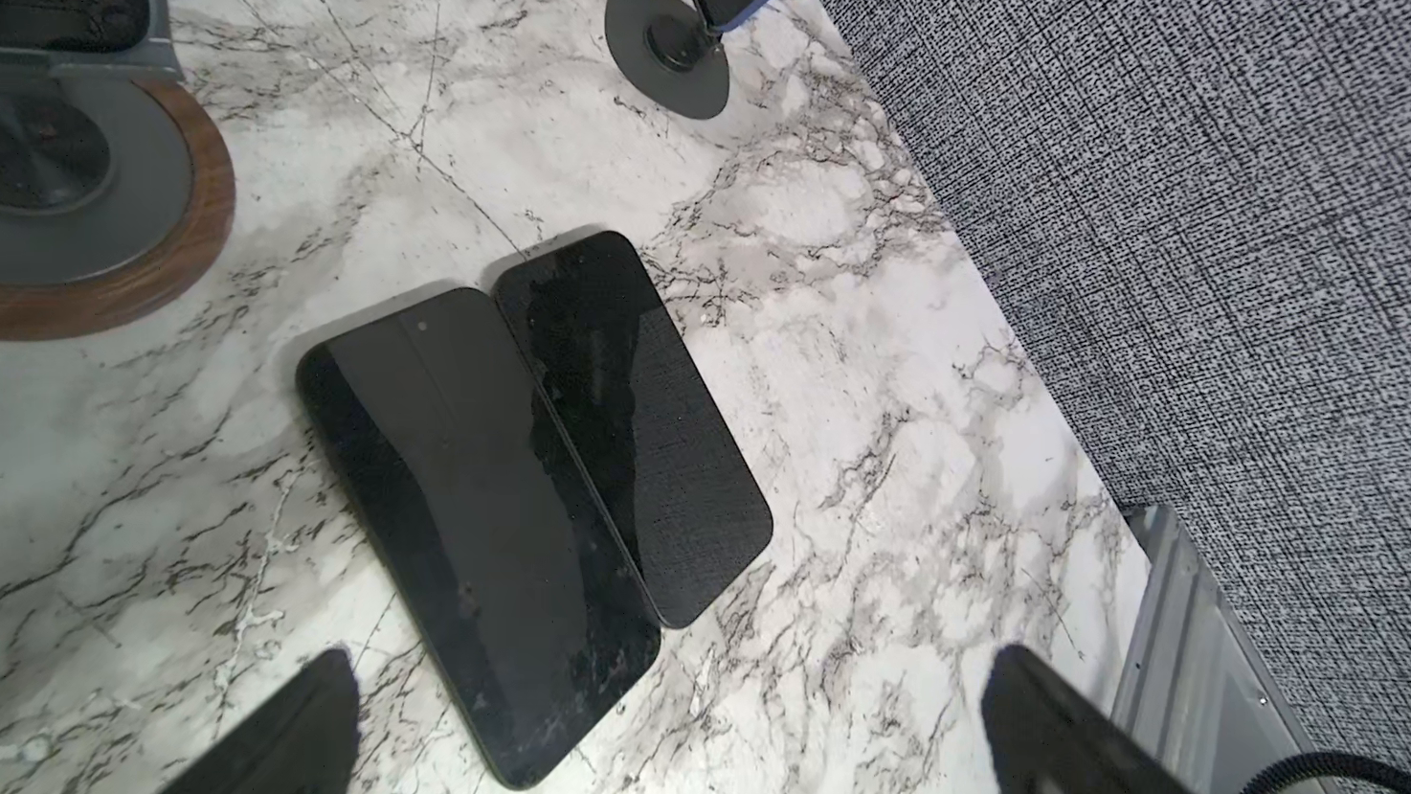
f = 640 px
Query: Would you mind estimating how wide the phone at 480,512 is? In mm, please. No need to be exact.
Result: 70 millimetres
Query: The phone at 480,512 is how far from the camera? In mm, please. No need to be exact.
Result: 215 millimetres
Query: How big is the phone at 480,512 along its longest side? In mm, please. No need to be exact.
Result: 145 millimetres
